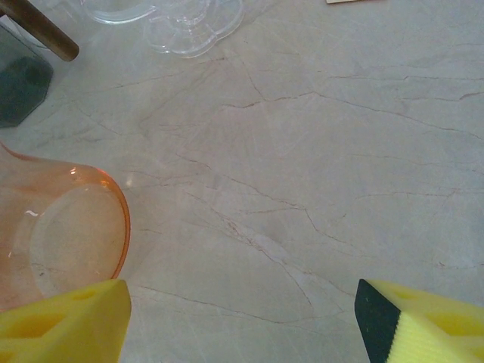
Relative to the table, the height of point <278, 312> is 0 mm.
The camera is 189 mm above the table.
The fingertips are 93 mm off the table.
